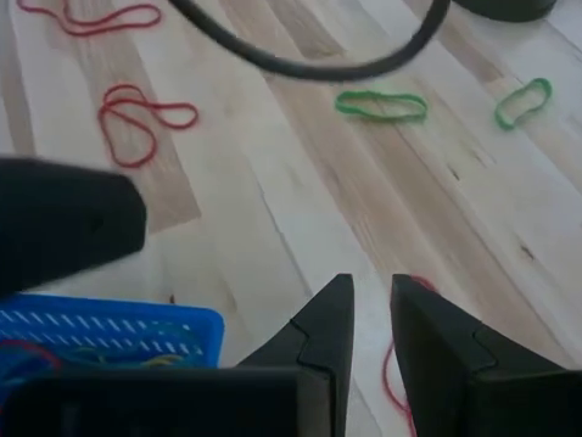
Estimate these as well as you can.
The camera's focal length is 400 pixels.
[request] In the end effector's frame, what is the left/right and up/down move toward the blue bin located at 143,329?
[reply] Left: 4.0 inches, then down: 2.3 inches
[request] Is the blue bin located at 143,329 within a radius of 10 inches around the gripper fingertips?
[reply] Yes
